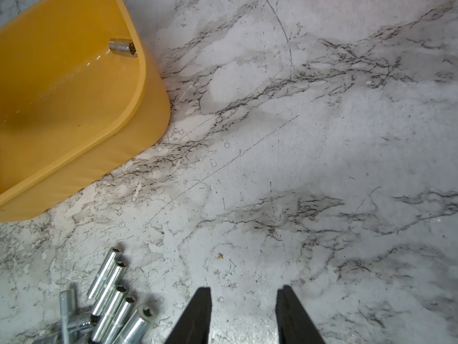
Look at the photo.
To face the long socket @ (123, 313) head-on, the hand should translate 0.113 meters to the left and 0.100 meters down.
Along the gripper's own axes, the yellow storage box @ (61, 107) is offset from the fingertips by 0.227 meters to the left, 0.050 meters up and 0.204 meters forward.
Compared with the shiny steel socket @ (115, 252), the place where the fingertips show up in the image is lower.
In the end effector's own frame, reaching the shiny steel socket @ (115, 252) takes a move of 0.129 meters to the left, 0.062 meters down and 0.092 meters forward.
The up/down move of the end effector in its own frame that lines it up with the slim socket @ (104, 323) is 0.108 meters down.
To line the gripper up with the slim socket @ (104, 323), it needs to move 0.131 meters to the left.
